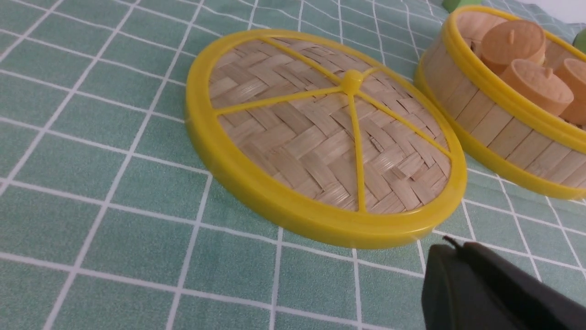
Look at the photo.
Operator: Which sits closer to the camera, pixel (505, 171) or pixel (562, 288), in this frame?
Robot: pixel (562, 288)
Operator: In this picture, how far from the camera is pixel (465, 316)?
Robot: 3.3in
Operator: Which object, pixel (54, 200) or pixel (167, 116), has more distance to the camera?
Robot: pixel (167, 116)
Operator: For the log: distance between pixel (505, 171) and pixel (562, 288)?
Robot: 4.2in
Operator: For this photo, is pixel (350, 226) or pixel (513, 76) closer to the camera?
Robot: pixel (350, 226)
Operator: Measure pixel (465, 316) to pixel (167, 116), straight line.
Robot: 9.3in
